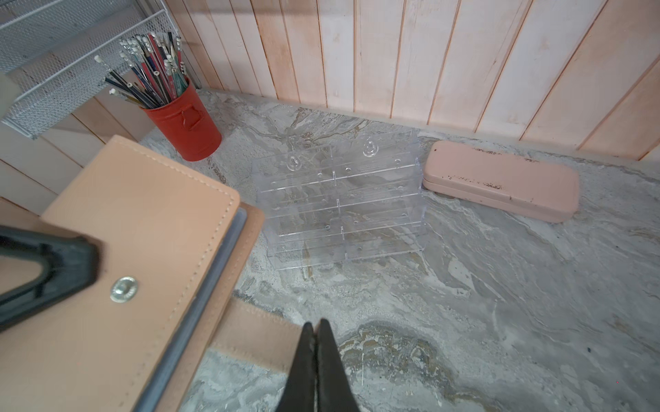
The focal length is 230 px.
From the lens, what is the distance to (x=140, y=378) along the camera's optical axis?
7.8cm

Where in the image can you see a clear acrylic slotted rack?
(339, 203)

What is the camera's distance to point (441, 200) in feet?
1.075

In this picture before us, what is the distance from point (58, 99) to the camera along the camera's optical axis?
0.386 meters

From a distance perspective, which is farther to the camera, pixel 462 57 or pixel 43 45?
pixel 43 45

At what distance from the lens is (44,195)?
0.455 metres

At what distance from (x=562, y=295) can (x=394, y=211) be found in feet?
0.626

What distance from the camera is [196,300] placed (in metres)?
0.096

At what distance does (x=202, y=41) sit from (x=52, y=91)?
0.302 m

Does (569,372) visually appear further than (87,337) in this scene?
Yes

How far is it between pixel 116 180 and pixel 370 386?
265 mm

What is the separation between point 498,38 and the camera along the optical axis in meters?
0.310

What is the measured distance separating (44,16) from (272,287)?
526 mm

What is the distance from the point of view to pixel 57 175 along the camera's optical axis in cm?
46.6

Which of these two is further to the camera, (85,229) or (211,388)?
(211,388)

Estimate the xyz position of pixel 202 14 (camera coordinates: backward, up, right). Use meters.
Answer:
(-0.496, 0.379, -0.244)

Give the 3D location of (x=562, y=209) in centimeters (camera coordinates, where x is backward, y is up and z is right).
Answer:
(-26.6, -0.7, 28.5)

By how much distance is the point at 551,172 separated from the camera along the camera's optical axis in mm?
287

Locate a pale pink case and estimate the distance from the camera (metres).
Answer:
(500,181), 0.293 metres
